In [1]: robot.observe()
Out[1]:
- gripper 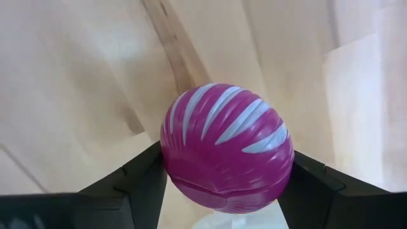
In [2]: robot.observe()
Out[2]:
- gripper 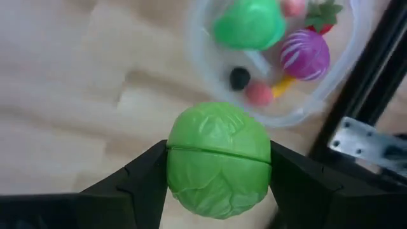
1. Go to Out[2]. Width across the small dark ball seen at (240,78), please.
Best guess: 1.0 in.
